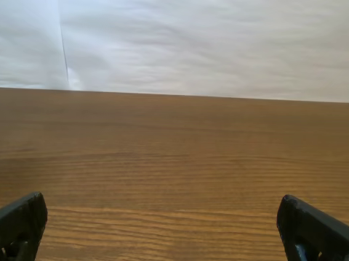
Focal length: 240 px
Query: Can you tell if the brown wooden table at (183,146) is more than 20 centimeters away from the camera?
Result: Yes.
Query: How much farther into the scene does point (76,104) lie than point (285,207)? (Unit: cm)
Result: 45.5
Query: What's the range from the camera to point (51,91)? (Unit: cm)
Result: 60.3
